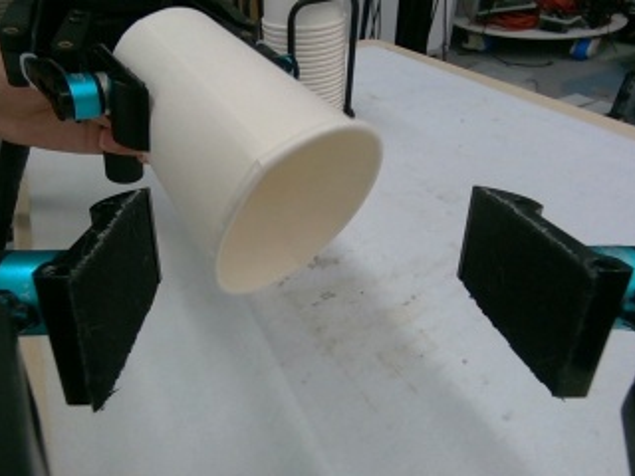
[INFO] spatial distance the point at (558, 86) to the cup at pixel (253, 129) (centimeters): 264
[INFO] spatial distance the point at (610, 290) to the point at (429, 284) (centimeters): 20
[INFO] spatial distance the point at (471, 407) to the point at (487, 26) (centimeters): 299
[INFO] spatial distance the point at (114, 419) to the point at (173, 149) (centimeters): 15
[INFO] closest between the point at (471, 407) and the cup at pixel (253, 129): cup at pixel (253, 129)
[INFO] estimated depth of the point at (558, 86) (centimeters): 232
